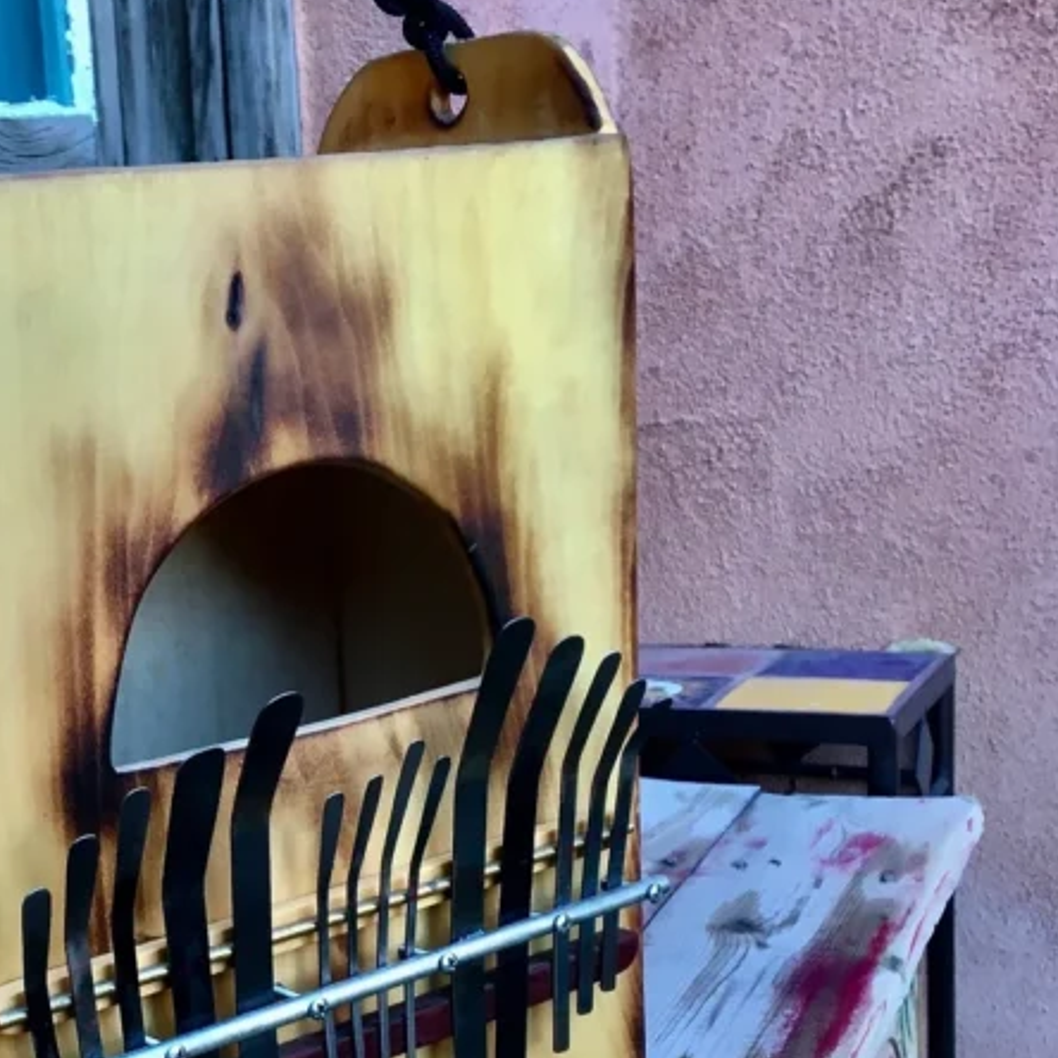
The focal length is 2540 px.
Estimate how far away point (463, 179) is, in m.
0.675
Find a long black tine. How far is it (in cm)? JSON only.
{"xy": [201, 1013], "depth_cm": 65.7}
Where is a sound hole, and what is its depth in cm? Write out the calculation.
Position in the image: (296, 608)
Opposite edges: (122, 682), (463, 546)
Span in pixels = sqrt((463 - 122)^2 + (682 - 546)^2) = 367 px
Actual span: about 11.9 cm
Distance = focal length * actual span / span in pixels = 2540 * 11.9 / 367 = 82.4 cm
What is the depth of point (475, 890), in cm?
69.9
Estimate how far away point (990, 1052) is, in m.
1.621
